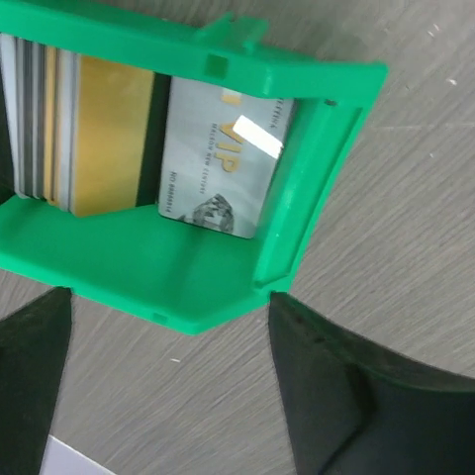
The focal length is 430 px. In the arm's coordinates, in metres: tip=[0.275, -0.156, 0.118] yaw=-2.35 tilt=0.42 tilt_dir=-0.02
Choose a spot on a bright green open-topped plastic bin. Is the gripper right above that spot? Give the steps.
Bright green open-topped plastic bin: pixel (180, 274)
Going straight down, the gripper lands at: (219, 190)
Error right in the picture ≈ -0.011 m
Error up in the picture ≈ -0.030 m
Picture right, in the arm's axes = (cos(yaw), sin(yaw)) = (cos(-2.35), sin(-2.35)) = (-0.703, -0.711)
Picture up, in the arm's axes = (-sin(yaw), cos(yaw)) = (0.711, -0.703)
Move = error right * picture right + error up * picture up = -0.011 * (-0.703, -0.711) + (-0.030) * (0.711, -0.703) = (-0.014, 0.029) m
New position = tip + move = (0.275, -0.156) + (-0.014, 0.029) = (0.261, -0.127) m
Length of the move = sqrt((-0.014)^2 + 0.029^2) = 0.032 m
Lined up (within 0.02 m)? 0.032 >= 0.02, so no
